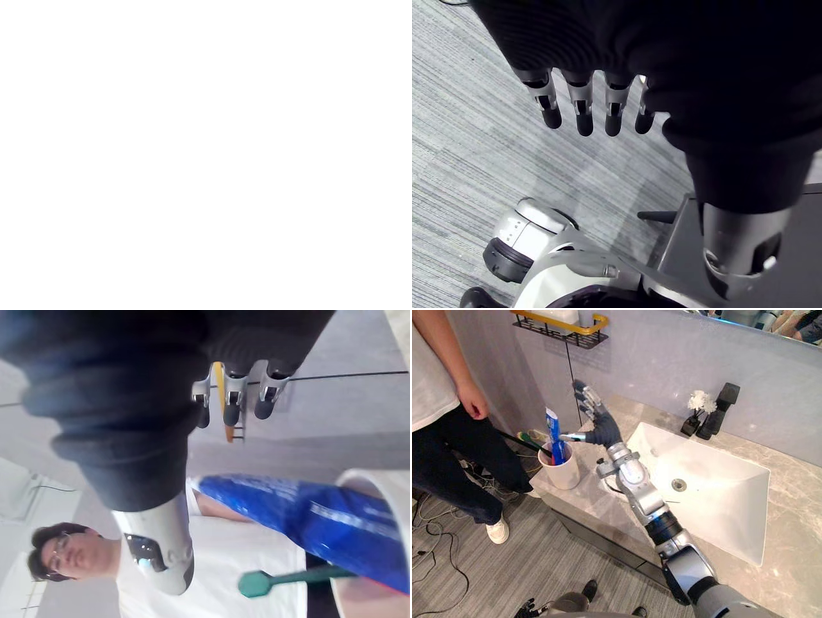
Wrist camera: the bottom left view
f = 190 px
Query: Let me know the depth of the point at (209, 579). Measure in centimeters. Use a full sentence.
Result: Seen from the camera, the point at (209, 579) lies at a depth of 50.5 cm.
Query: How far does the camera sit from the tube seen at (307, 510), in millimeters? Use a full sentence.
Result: Measured from the camera, the tube seen at (307, 510) is 125 mm away.
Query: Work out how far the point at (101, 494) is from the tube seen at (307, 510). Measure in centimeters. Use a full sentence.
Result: The Euclidean distance from the point at (101, 494) to the tube seen at (307, 510) measures 12.0 cm.
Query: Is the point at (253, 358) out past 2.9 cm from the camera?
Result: yes
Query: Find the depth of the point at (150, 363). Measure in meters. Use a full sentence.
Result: The point at (150, 363) lies at roughly 0.047 m from the camera.
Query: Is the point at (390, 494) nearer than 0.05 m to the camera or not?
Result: no
